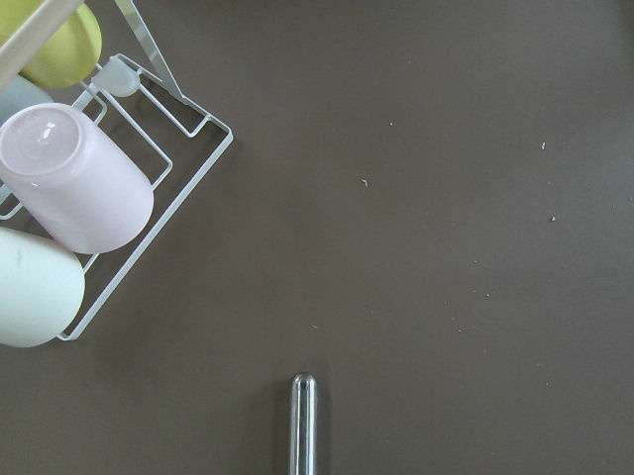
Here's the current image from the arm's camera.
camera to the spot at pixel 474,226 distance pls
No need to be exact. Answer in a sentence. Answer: The estimated depth of the spot at pixel 474,226 from the camera is 425 millimetres.
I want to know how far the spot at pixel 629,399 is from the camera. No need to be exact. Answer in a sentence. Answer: The distance between the lens and the spot at pixel 629,399 is 403 millimetres.
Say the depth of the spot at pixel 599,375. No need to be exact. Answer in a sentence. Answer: The distance from the camera to the spot at pixel 599,375 is 405 millimetres.
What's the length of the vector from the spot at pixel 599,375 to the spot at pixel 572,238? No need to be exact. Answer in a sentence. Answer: Going straight from the spot at pixel 599,375 to the spot at pixel 572,238 covers 123 millimetres.
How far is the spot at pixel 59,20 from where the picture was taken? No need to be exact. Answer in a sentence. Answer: The image puts the spot at pixel 59,20 at a depth of 262 millimetres.
